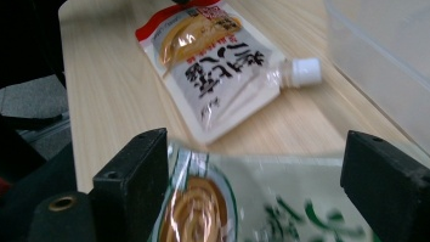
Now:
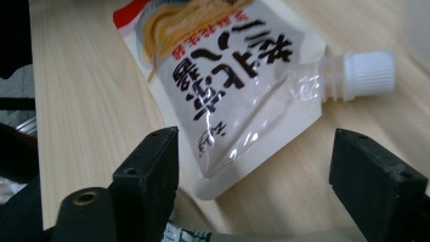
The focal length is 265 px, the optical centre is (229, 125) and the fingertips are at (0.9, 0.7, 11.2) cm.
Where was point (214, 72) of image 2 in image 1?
[213, 69]
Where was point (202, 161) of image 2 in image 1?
[203, 122]
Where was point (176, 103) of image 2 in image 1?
[185, 90]
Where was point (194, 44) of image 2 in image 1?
[202, 55]
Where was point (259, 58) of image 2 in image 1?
[242, 63]
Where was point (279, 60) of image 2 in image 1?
[255, 64]
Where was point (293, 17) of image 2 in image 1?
[266, 41]
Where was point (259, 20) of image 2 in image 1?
[244, 43]
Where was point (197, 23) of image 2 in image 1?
[205, 44]
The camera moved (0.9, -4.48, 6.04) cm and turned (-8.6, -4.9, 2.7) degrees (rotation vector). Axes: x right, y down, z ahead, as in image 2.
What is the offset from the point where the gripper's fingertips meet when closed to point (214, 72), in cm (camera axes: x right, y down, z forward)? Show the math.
Same point in image 1: (213, 69)
Lens distortion: small
Corrected for the turn = (213, 69) rotated by (8.6, 4.9, -2.7) degrees = (232, 26)
Parallax in y = 26 - 72 = -46 px
Pixels from centre = 26 - 125 = -99 px
Depth = (focal length × move down - pixels from centre × move ahead) / parallax = (265 × (-4.48) - (-99) × 6.04) / (-46) = (-1187.2 - (-597.96)) / (-46) = -589.24 / (-46) = 12.8 cm
Right of the camera = (x - centre x) × depth / focal length = (214 - 229) × 12.8 / 265 = -0.7 cm
Down from the camera = (y - centre y) × depth / focal length = (72 - 125) × 12.8 / 265 = -2.6 cm
From the fingertips = (right, down, depth) - fingertips = (-0.7, -2.6, 12.8) - (0.9, 0.7, 11.2) = (-1.6, -3.3, 1.6) cm
Would the fingertips close on that exact spot? no
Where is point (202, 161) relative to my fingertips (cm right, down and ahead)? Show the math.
Same point in image 1: (203, 122)
Lens distortion: small
Corrected for the turn = (203, 122) rotated by (8.6, 4.9, -2.7) degrees = (225, 83)
Parallax in y = 83 - 161 = -78 px
Pixels from centre = 83 - 125 = -42 px
Depth = (focal length × move down - pixels from centre × move ahead) / parallax = (265 × (-4.48) - (-42) × 6.04) / (-78) = (-1187.2 - (-253.68)) / (-78) = -933.52 / (-78) = 12.0 cm
Right of the camera = (x - centre x) × depth / focal length = (202 - 229) × 12.0 / 265 = -1.2 cm
Down from the camera = (y - centre y) × depth / focal length = (161 - 125) × 12.0 / 265 = 1.6 cm
From the fingertips = (right, down, depth) - fingertips = (-1.2, 1.6, 12.0) - (0.9, 0.7, 11.2) = (-2.1, 0.9, 0.8) cm
Would the fingertips close on that exact spot? maybe
